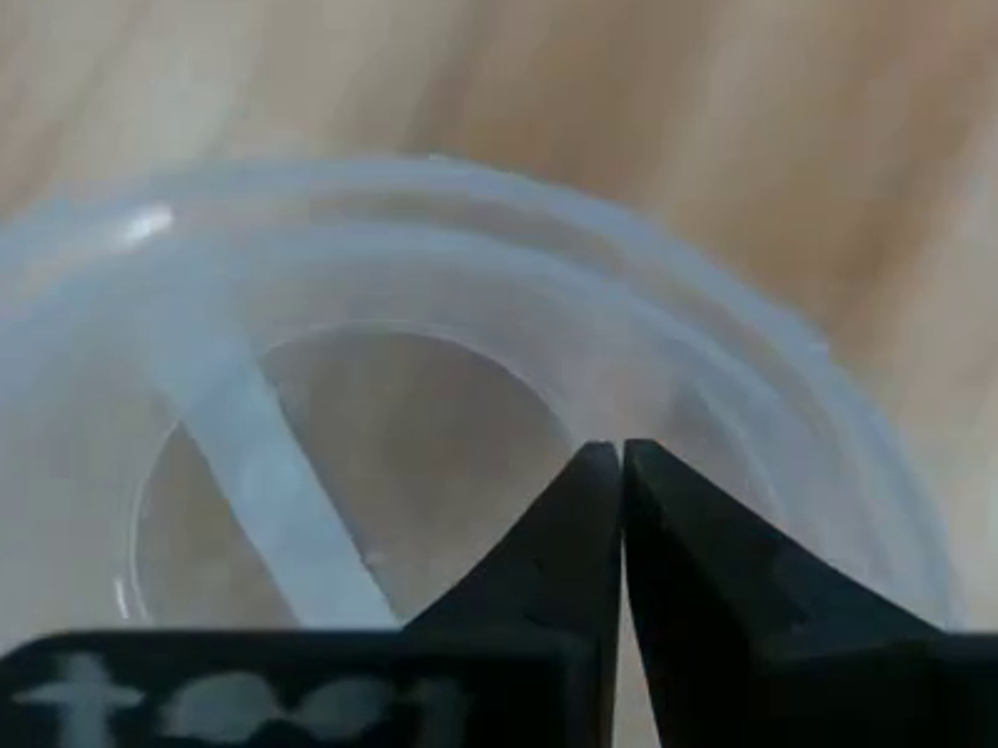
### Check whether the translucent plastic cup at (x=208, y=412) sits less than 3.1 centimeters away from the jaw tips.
No.

